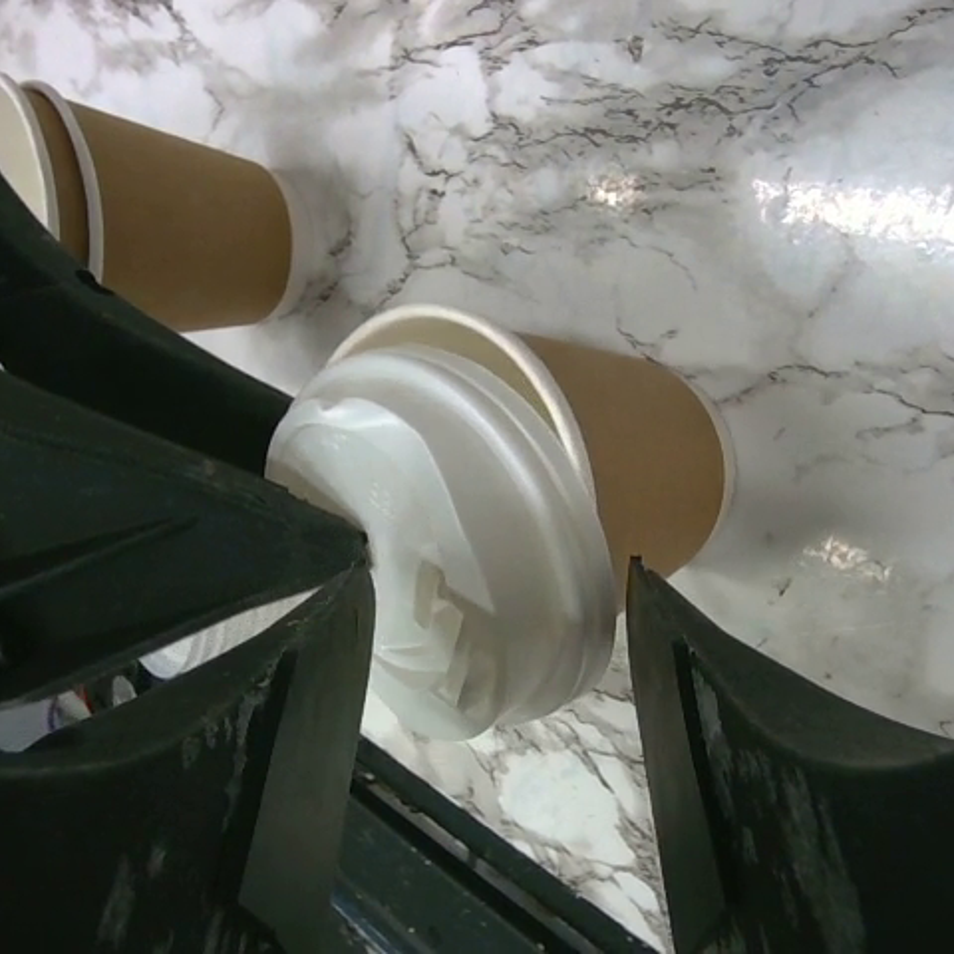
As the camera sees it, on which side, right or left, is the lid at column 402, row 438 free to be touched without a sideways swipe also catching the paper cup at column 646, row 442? left
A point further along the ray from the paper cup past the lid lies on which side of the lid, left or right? left
